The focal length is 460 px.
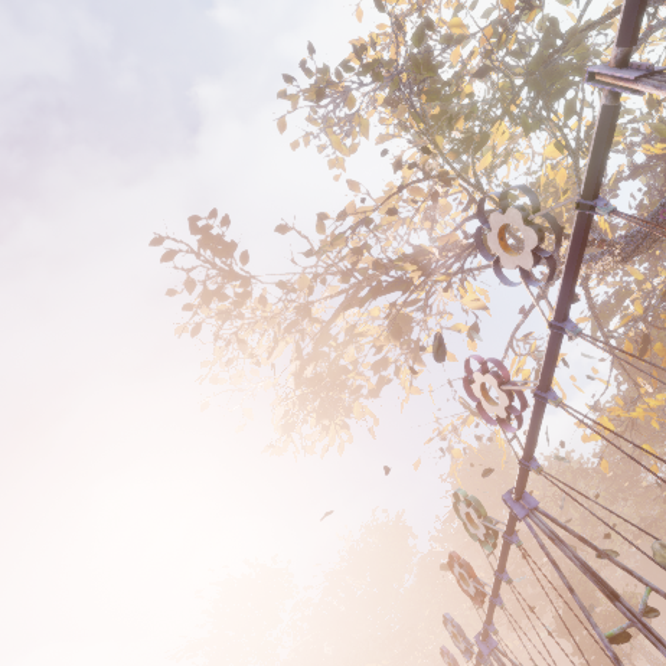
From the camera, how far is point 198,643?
2623 inches

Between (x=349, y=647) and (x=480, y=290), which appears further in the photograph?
(x=349, y=647)

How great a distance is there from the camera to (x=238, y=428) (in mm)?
25726

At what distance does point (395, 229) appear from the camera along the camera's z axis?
20.6 meters

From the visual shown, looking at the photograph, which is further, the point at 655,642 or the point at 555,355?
the point at 655,642

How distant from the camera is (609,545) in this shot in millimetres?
48811

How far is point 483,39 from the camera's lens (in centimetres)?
1561

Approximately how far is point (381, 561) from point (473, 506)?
6889 centimetres

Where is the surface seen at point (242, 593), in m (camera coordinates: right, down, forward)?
(-12.14, 36.19, 69.52)

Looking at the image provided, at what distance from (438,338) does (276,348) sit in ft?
59.4

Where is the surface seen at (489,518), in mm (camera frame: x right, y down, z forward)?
(2833, 3289, 8275)

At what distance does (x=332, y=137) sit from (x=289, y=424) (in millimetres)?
16320

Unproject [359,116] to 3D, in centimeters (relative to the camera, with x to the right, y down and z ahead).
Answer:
(90, -705, 1443)

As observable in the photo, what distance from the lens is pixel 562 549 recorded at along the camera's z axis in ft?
21.0

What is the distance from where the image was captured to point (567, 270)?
4.30m

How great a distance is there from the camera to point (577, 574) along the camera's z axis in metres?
34.7

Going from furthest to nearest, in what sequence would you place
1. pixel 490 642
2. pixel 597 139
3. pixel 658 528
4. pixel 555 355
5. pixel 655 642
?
pixel 658 528
pixel 490 642
pixel 655 642
pixel 555 355
pixel 597 139

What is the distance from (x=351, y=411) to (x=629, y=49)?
25.3m

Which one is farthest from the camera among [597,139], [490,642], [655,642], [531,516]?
[490,642]

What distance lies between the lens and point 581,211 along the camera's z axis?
12.6 feet

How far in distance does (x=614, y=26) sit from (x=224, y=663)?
3211 inches

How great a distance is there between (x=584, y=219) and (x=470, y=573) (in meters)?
8.53

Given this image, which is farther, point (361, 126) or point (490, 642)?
point (361, 126)
